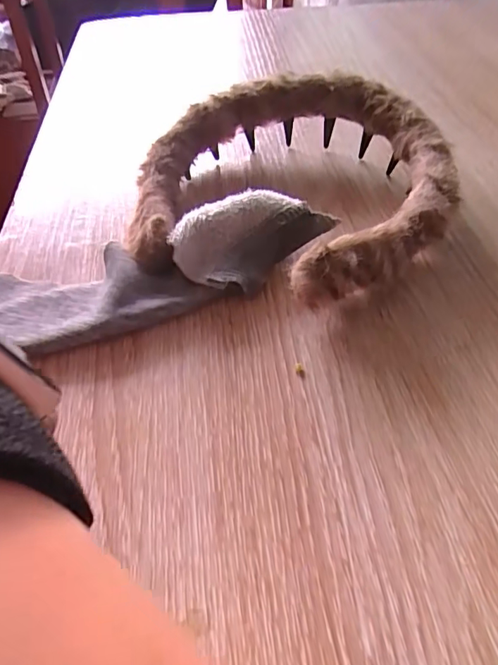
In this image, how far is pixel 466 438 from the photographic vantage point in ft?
0.541

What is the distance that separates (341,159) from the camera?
301 mm

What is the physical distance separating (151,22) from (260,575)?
0.574 meters

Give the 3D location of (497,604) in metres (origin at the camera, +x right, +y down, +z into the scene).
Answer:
(0.064, 0.070, 0.131)

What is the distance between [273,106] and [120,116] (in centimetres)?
64.7

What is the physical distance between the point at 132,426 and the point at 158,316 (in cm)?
4.7

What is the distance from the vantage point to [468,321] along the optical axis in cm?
20.3

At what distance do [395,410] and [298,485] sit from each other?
45 mm

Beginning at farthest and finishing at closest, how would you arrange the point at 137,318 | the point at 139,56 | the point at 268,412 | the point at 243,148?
the point at 139,56 > the point at 243,148 > the point at 137,318 > the point at 268,412

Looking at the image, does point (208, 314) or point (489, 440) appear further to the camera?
point (208, 314)

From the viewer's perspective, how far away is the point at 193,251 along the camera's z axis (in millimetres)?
212

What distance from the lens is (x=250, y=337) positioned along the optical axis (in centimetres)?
19.7

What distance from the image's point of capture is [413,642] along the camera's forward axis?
0.126m

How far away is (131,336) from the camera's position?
0.198m

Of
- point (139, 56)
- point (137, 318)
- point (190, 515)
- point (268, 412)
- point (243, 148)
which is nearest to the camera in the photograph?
point (190, 515)

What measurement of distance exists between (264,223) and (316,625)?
0.154m

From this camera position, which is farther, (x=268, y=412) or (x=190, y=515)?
(x=268, y=412)

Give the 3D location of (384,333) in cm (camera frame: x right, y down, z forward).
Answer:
(5.3, 0.0, 19.8)

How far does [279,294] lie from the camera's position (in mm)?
211

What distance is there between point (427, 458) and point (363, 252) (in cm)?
7.8

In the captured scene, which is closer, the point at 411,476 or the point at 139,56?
the point at 411,476

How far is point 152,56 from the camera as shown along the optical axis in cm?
64.8

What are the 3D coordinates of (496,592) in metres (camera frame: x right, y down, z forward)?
(0.065, 0.068, 0.133)
